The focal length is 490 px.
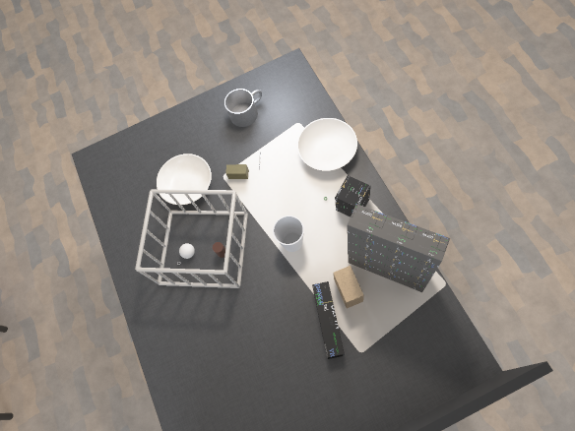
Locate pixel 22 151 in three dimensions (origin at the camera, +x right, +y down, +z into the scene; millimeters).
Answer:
(-1403, -341, 2580)

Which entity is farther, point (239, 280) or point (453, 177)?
point (453, 177)

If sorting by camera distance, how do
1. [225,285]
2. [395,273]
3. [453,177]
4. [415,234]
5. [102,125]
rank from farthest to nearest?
[102,125] → [453,177] → [225,285] → [395,273] → [415,234]

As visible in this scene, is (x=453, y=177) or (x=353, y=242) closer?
(x=353, y=242)

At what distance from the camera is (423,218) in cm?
217.9

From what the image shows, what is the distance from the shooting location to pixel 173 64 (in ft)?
8.755

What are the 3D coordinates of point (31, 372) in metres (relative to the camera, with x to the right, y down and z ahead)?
(-1.119, 0.685, 2.145)

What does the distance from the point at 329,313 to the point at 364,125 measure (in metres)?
1.355

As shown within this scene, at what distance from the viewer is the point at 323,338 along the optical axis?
1236mm

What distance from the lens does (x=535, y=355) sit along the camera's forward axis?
1923mm

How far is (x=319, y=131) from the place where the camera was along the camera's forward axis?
1482 millimetres

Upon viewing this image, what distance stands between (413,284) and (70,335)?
1.628 m

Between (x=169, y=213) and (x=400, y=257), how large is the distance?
0.703 meters

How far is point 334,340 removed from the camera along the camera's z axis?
123.1 centimetres

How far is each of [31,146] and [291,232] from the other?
6.135 feet

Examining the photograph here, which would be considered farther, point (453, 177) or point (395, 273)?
point (453, 177)

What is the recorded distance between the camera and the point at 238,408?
123.9 centimetres

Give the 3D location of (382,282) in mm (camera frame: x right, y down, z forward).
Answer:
(255, 181, 1307)

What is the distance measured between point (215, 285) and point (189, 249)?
126mm

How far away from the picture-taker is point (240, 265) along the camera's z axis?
136.2 cm

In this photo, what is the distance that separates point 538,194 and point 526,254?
0.291 metres

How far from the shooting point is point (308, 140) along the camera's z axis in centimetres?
147.5

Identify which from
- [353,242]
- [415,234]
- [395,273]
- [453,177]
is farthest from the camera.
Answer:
[453,177]
